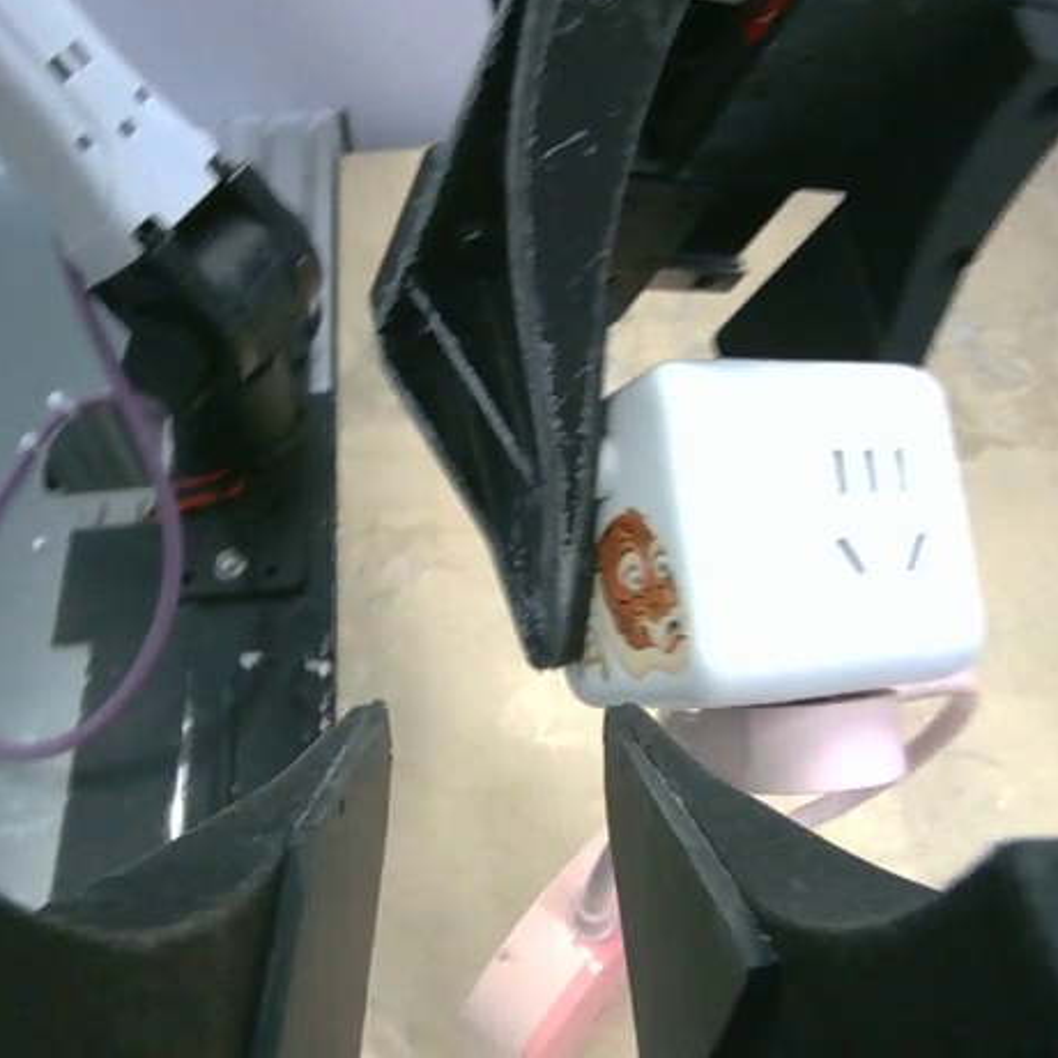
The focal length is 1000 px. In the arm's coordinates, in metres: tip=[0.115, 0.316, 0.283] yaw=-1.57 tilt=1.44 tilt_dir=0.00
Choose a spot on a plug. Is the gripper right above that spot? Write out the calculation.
Plug: pixel (787, 587)
Where the gripper would land: (520, 1020)
Offset right in the image: about 0.046 m
Offset up in the image: about 0.018 m
Image right, in the arm's axes = (cos(yaw), sin(yaw)) = (cos(-1.57), sin(-1.57)) = (0.001, -1.000)
Image up, in the arm's axes = (-sin(yaw), cos(yaw)) = (1.000, 0.001)
Move = offset right * image right + offset up * image up = 0.046 * (0.001, -1.000) + 0.018 * (1.000, 0.001) = (0.018, -0.046) m
Target = tip + move = (0.115, 0.316) + (0.018, -0.046) = (0.133, 0.270) m
Length of the move = sqrt(0.018^2 + (-0.046)^2) = 0.049 m
Lined up (within 0.02 m)? 0.049 >= 0.02, so no
